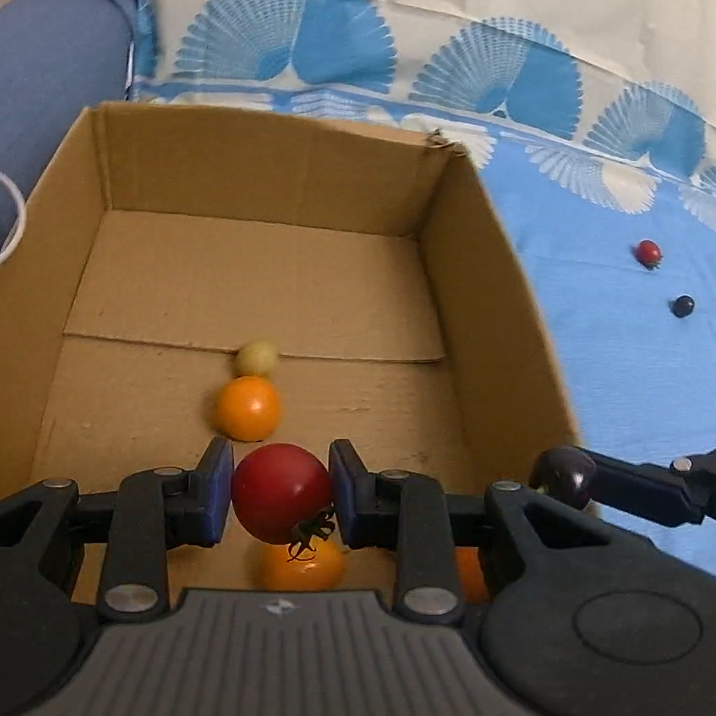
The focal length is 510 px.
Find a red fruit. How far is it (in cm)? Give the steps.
Location: (280, 486)
Edges: (243, 525), (312, 454)
Size in pixels = sqrt((312 - 243)^2 + (525 - 454)^2) = 99 px
Physical size ≈ 2.8 cm
Depth = focal length * physical size / size in pixels = 510 * 2.8 / 99 = 14.4 cm
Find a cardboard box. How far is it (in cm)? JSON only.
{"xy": [181, 235], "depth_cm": 39.3}
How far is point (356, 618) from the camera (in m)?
0.056
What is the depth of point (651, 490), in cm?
13.2
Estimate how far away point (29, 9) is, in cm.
41.0
